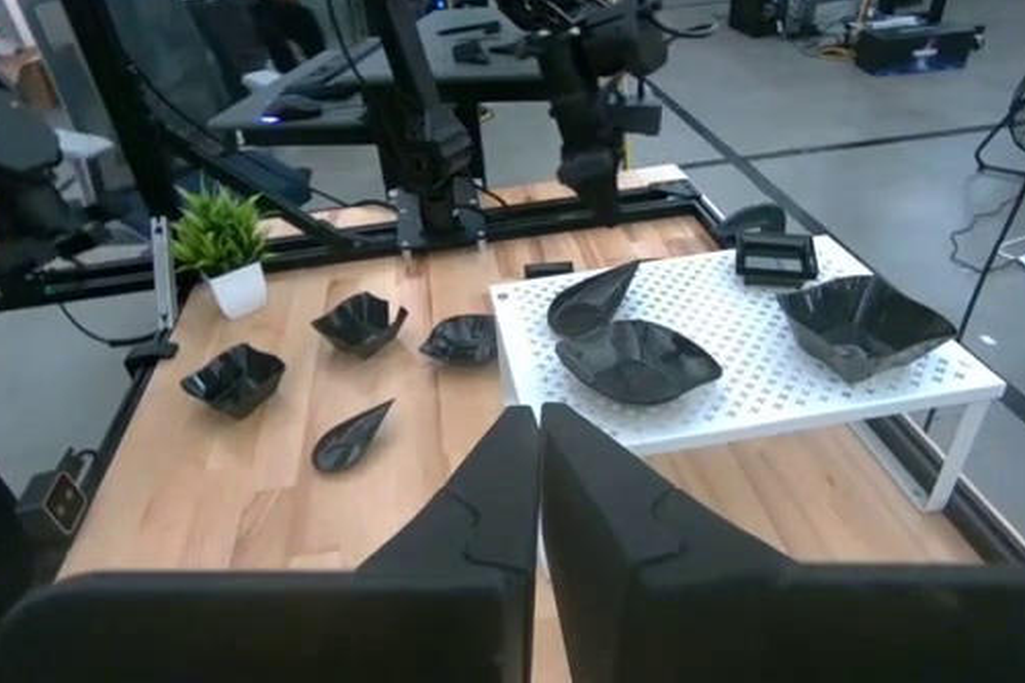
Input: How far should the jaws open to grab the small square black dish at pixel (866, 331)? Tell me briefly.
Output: roughly 9 cm
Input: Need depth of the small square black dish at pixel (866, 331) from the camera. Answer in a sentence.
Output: It's 48 cm away.
